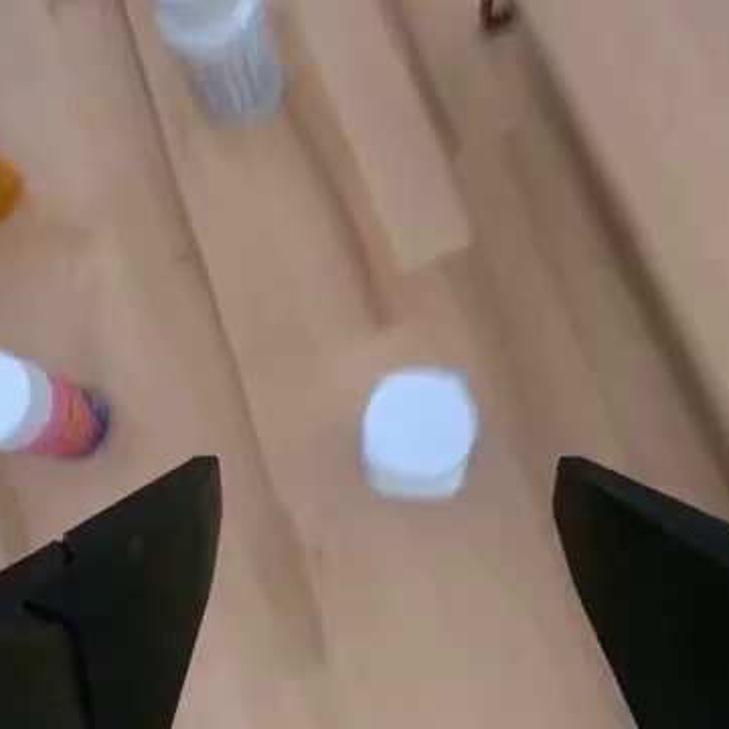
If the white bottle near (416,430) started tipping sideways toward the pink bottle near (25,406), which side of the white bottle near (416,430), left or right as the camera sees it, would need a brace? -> left
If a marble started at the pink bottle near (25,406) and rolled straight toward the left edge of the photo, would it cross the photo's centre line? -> no
